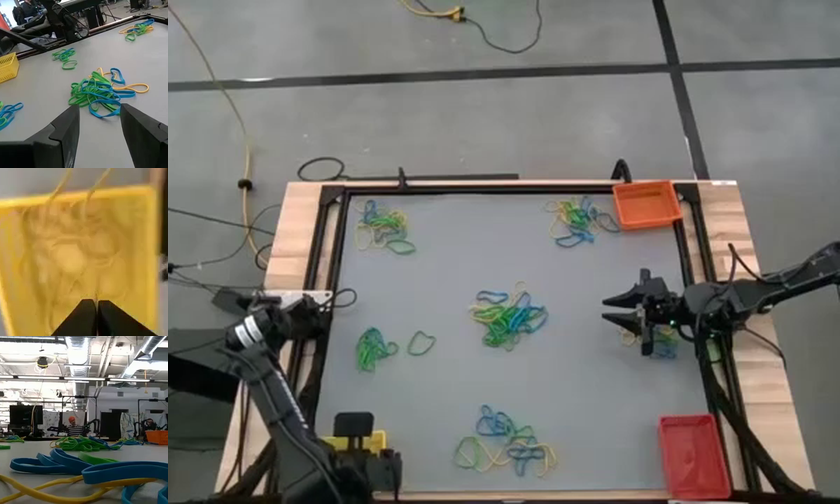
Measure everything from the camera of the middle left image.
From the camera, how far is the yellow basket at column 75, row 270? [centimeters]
26.0 cm

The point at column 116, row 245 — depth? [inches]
9.8 in

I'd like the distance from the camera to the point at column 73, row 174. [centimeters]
23.2 cm

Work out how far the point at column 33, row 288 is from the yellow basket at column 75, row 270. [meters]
0.041 m

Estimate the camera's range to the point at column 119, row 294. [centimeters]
26.7 cm

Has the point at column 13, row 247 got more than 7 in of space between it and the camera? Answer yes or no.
Yes

